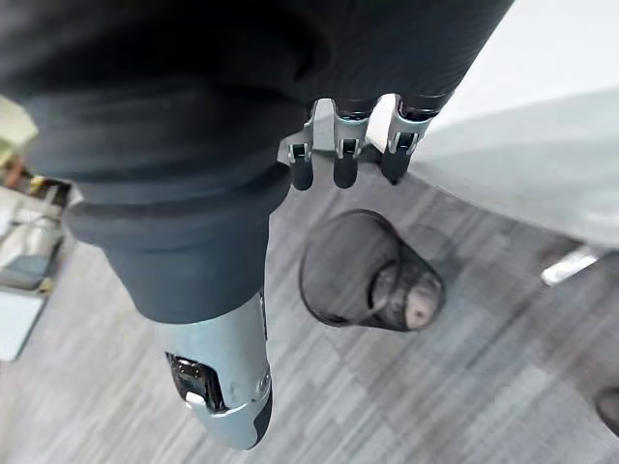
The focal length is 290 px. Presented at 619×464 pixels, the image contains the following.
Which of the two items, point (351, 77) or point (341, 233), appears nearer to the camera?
point (351, 77)

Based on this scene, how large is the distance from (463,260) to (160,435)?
1.139 metres

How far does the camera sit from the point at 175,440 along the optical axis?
97.6 cm

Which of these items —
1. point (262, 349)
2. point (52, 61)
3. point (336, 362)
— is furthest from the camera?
point (336, 362)

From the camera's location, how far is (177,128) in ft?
0.147

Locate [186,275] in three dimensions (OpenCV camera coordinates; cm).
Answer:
(-2.5, 0.7, 6.4)

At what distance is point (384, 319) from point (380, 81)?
0.584 metres

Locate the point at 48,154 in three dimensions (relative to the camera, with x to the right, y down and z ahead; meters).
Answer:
(-0.040, -0.014, 0.046)

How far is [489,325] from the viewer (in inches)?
21.81

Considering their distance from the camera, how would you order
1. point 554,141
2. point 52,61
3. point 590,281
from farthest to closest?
point 590,281
point 554,141
point 52,61

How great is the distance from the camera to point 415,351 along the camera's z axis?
2.027ft

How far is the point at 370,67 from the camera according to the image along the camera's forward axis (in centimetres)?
6.7

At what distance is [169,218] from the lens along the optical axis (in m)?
0.054

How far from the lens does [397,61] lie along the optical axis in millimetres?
67

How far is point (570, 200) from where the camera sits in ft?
0.714

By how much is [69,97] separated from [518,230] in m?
0.702

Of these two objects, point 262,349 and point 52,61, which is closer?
point 52,61

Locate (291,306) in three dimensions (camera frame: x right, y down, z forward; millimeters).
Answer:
(-29, 187, 853)

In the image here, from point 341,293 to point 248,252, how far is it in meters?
0.714

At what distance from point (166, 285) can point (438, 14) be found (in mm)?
75

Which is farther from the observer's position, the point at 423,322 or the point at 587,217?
the point at 423,322

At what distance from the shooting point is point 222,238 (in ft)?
0.198

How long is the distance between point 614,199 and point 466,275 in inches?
17.16
